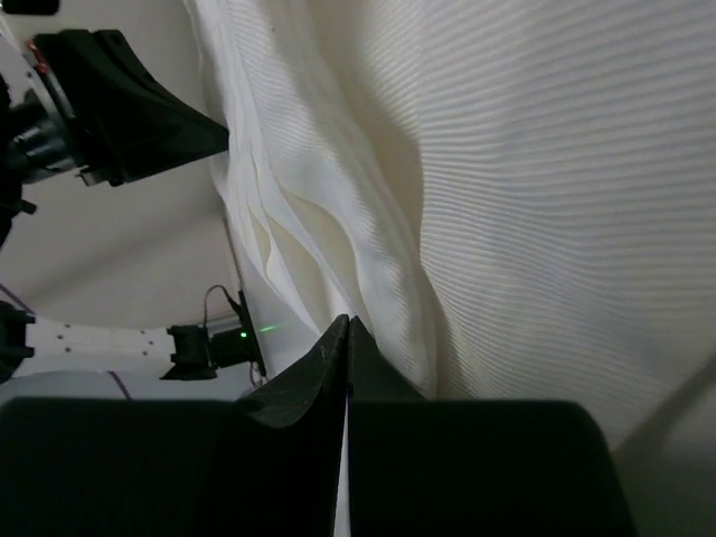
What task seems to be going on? Robot grippers seem to be handling or folding a piece of cloth.
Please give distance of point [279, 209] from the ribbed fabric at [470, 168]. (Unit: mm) ~114 mm
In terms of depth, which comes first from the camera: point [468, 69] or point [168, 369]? Point [468, 69]
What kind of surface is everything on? A plain pale surface
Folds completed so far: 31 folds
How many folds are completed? 31 folds have been completed so far.
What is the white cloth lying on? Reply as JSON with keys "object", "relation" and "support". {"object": "white cloth", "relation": "on", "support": "pale surface"}
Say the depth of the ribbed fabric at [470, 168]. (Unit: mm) ~95 mm
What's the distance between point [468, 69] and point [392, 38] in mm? ~31 mm
